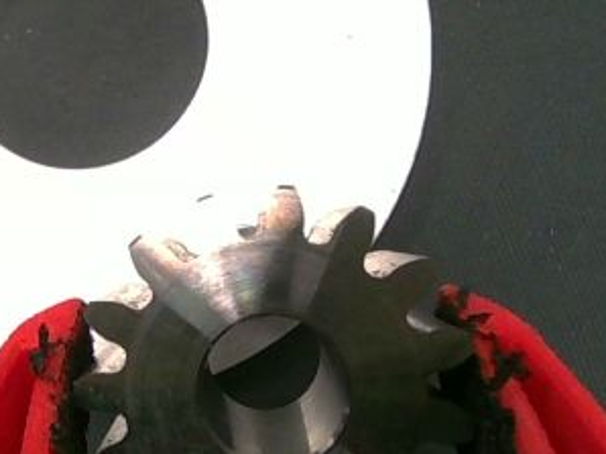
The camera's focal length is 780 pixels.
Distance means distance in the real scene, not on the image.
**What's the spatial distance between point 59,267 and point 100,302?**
The distance is about 7.4 centimetres.

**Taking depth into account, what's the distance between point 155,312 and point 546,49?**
Close to 12.3 centimetres.

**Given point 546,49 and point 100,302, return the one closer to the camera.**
Point 100,302 is closer.

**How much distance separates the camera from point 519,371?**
Estimated at 8.3 centimetres.

